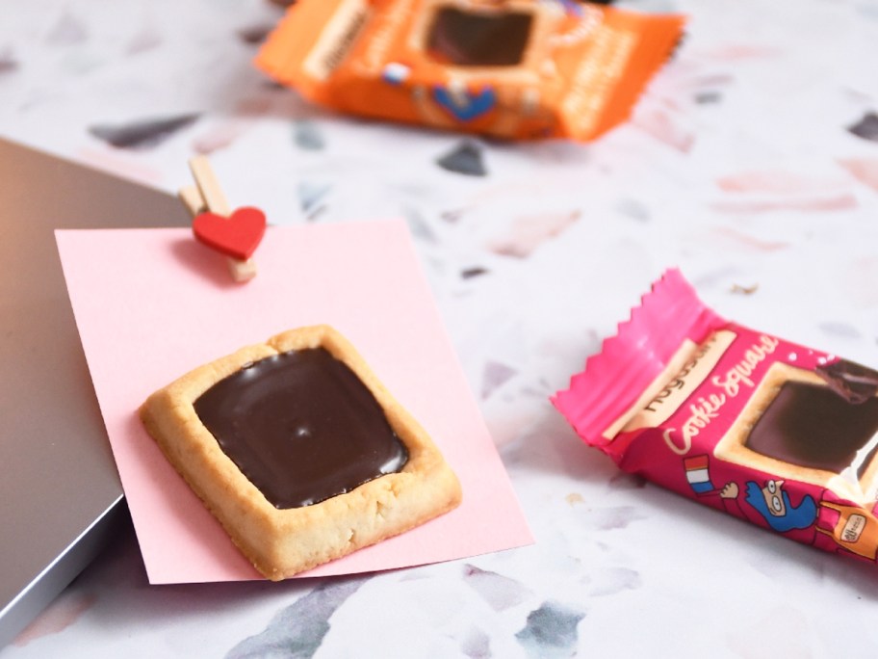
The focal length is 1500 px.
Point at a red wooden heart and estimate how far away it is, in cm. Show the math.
Position in the image: (231, 231)
Opposite edges: (193, 230), (264, 232)
Size in the image = √((264 - 193)² + (232 - 230)²) = 71 px
Actual size ≈ 1.6 cm
Depth = focal length · actual size / size in the image = 1500 · 1.6 / 71 = 33.8 cm
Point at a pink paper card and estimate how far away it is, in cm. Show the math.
Position in the image: (218, 317)
Opposite edges: (67, 286), (506, 475)
Size in the image = √((506 - 67)² + (475 - 286)²) = 478 px
Actual size ≈ 10.4 cm
Depth = focal length · actual size / size in the image = 1500 · 10.4 / 478 = 32.6 cm
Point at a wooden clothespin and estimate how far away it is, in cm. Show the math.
Position in the image: (222, 221)
Opposite edges: (189, 161), (255, 275)
Size in the image = √((255 - 189)² + (275 - 161)²) = 132 px
Actual size ≈ 3.0 cm
Depth = focal length · actual size / size in the image = 1500 · 3.0 / 132 = 34.1 cm
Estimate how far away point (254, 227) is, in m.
0.343
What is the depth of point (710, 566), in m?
0.299
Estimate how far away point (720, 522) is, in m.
0.306
